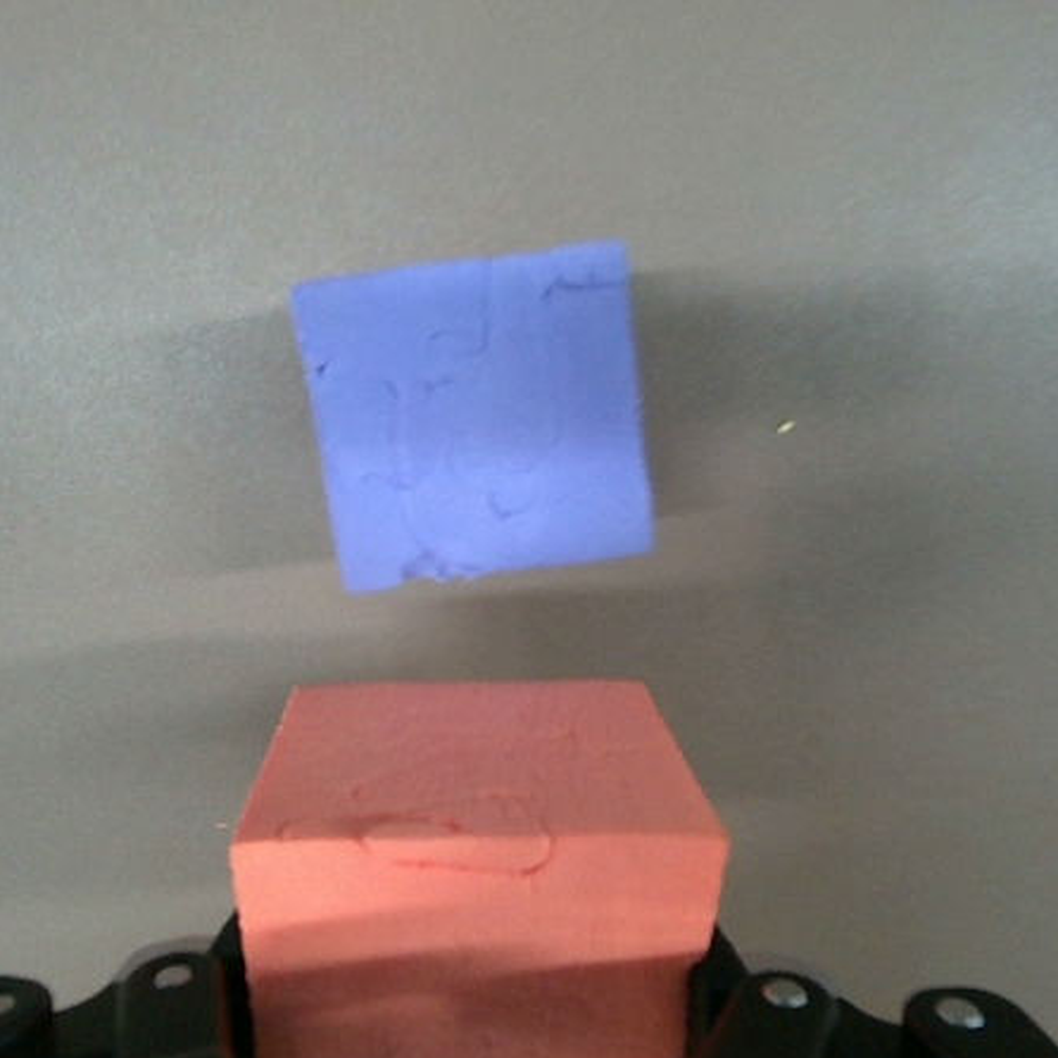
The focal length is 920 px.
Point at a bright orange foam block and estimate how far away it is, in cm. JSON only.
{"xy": [479, 868], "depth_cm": 11.5}
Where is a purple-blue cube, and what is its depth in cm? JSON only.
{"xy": [474, 386], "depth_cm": 17.0}
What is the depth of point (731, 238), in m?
0.225
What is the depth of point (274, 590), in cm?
23.5
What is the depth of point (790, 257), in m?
0.227
